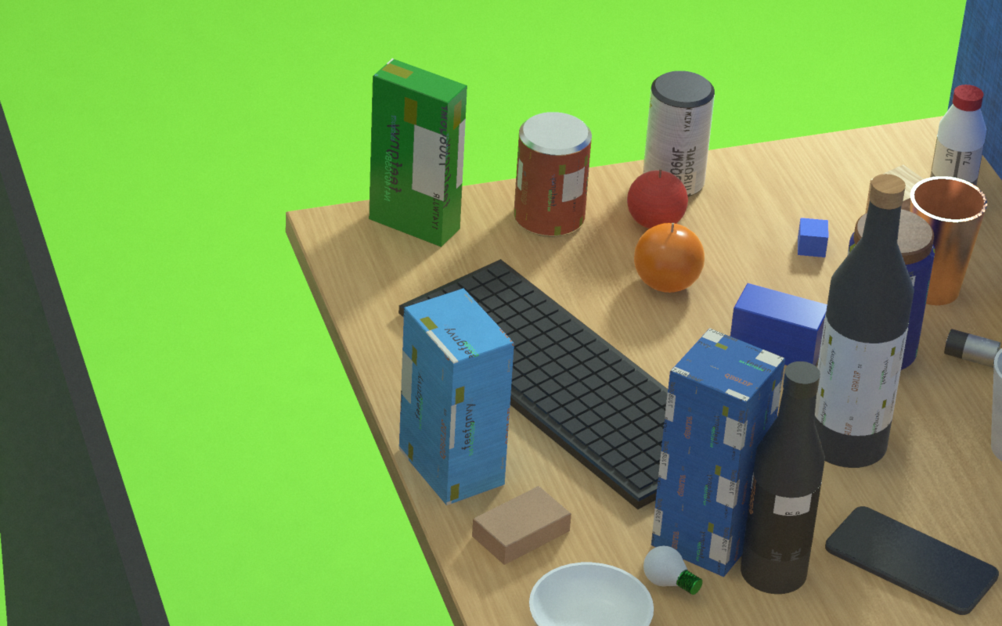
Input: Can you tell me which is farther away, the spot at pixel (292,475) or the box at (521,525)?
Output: spot at pixel (292,475)
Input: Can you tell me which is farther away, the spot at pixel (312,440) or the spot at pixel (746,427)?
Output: spot at pixel (312,440)
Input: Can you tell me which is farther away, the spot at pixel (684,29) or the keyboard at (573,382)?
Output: spot at pixel (684,29)
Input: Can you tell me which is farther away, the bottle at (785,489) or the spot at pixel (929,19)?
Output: spot at pixel (929,19)
